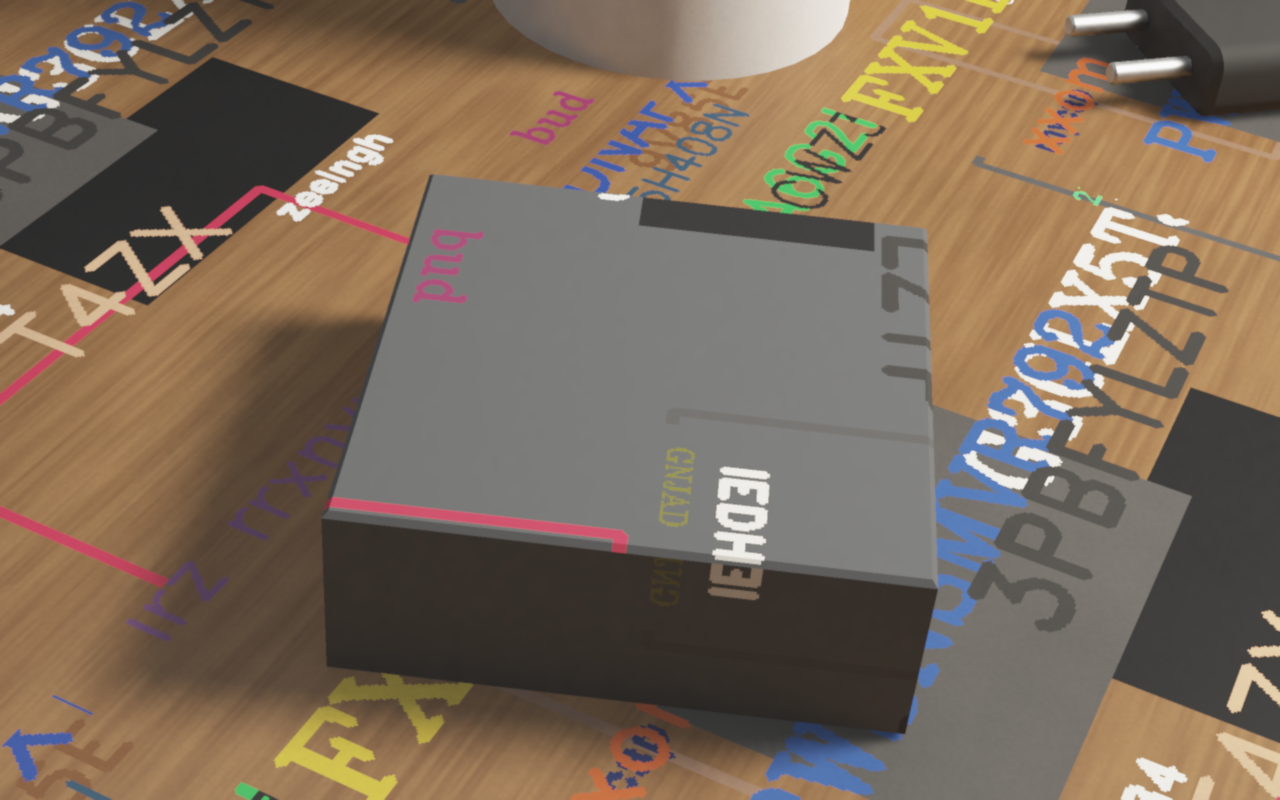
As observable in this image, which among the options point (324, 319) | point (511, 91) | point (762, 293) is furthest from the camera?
point (511, 91)

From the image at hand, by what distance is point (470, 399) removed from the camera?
0.28 metres

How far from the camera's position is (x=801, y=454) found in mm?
274

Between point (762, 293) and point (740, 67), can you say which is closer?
point (762, 293)

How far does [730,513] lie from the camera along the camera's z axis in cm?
26.4

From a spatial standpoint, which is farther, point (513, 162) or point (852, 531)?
point (513, 162)

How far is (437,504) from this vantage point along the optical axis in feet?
0.86

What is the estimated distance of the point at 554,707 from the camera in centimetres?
27.5

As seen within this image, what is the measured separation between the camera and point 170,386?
32.1 centimetres

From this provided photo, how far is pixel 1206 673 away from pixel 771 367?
0.07 metres

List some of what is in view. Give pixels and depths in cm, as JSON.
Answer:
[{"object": "charger", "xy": [1198, 50], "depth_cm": 40.2}]

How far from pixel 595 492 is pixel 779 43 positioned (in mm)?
166

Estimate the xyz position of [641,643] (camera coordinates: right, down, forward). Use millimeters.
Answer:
(0, 32, 268)

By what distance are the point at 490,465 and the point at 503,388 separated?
1.6 centimetres

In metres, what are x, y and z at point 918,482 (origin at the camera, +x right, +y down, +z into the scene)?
(0.037, 0.011, 0.272)

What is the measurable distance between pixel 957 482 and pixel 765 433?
0.168 feet

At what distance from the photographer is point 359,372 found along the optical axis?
327mm

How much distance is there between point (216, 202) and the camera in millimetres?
360
